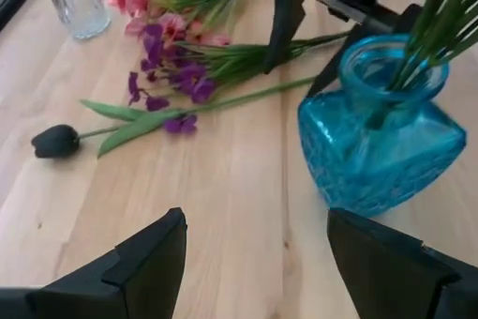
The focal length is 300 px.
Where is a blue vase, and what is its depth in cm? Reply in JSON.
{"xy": [385, 131], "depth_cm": 15.1}
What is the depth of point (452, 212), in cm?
22.0
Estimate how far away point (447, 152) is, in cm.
15.0
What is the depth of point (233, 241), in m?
0.240
